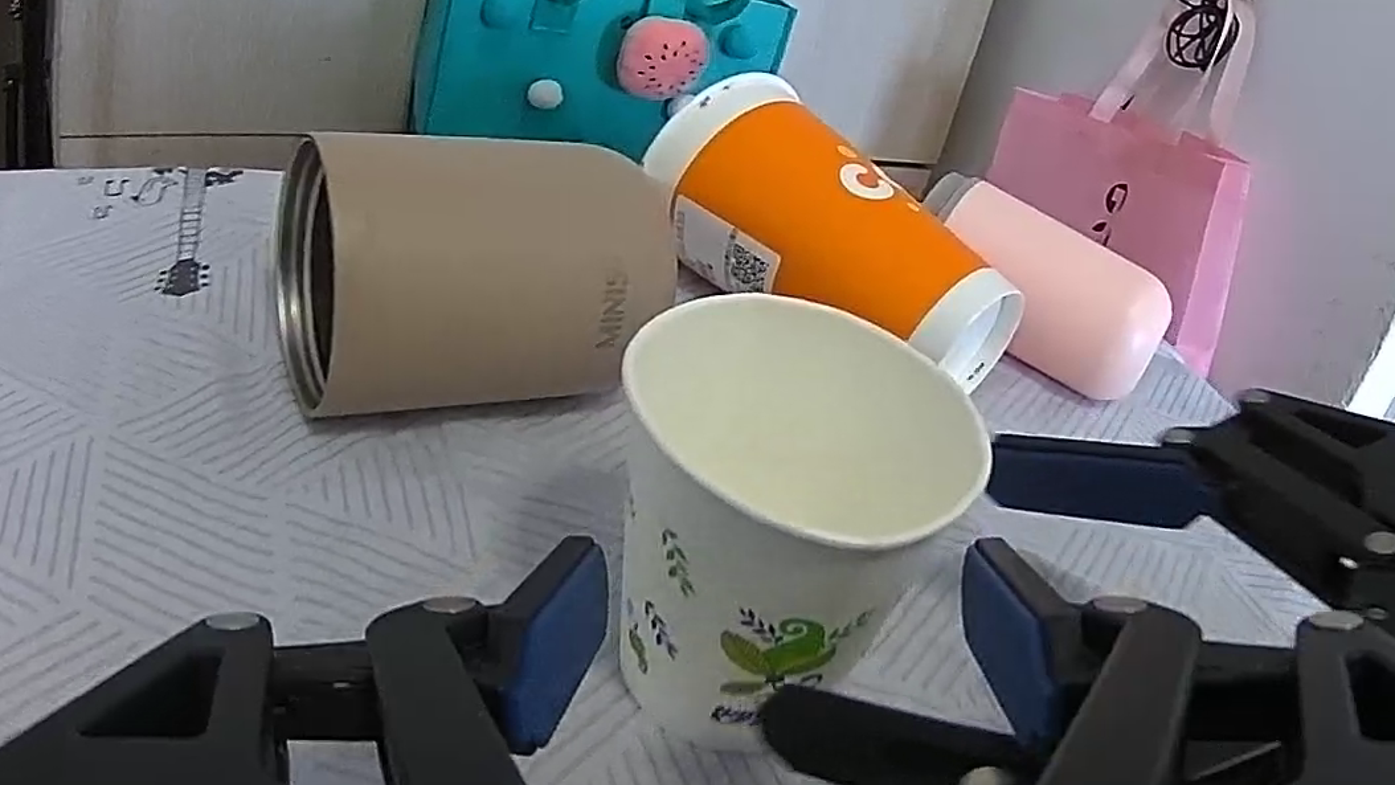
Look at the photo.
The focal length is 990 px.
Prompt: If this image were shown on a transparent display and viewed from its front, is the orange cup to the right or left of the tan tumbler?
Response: right

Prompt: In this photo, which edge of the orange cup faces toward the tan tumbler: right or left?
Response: left

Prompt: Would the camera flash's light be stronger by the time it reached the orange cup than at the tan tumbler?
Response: no

